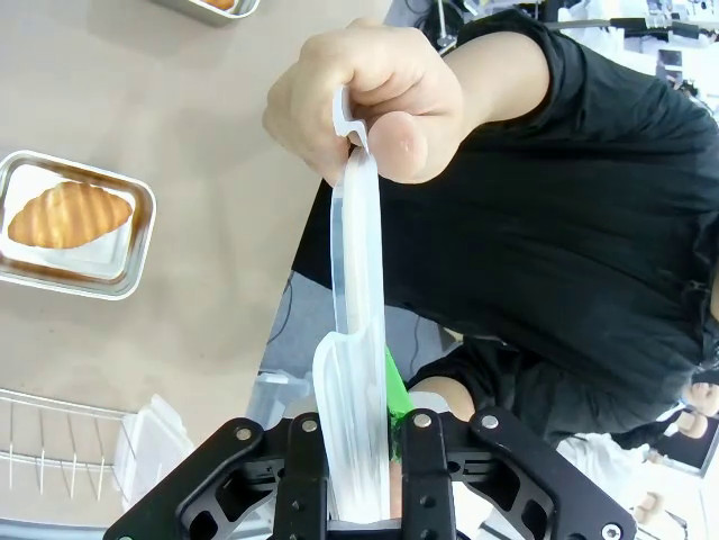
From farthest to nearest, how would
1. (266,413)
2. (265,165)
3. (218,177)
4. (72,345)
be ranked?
(266,413) > (265,165) > (218,177) > (72,345)

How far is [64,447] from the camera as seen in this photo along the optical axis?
1.303ft

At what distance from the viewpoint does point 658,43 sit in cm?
163.2

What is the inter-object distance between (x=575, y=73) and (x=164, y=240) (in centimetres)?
49.2

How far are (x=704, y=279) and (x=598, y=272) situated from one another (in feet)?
0.425

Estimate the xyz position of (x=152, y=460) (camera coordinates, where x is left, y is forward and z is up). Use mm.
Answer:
(251, 416, -222)

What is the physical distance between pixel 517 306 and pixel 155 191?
445 millimetres

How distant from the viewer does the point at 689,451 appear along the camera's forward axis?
110.2cm

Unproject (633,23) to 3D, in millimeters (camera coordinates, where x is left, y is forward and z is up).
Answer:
(-1045, 1085, 970)

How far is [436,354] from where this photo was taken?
244.7cm

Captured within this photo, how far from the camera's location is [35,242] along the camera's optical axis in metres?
0.325

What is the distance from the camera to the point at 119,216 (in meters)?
0.386

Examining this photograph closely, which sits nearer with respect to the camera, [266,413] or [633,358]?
[633,358]

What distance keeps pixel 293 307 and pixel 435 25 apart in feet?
4.939

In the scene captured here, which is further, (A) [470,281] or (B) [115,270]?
(A) [470,281]

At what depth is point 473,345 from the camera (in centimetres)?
49.6

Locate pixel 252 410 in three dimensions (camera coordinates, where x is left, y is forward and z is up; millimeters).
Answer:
(443, 1592, -548)

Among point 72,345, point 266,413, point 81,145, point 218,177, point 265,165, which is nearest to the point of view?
point 81,145

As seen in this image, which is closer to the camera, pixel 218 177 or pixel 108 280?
pixel 108 280

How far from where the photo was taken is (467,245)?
1.630 ft

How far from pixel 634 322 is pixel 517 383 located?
0.154 metres

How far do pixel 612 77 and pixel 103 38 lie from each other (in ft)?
1.855

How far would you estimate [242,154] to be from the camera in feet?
1.627
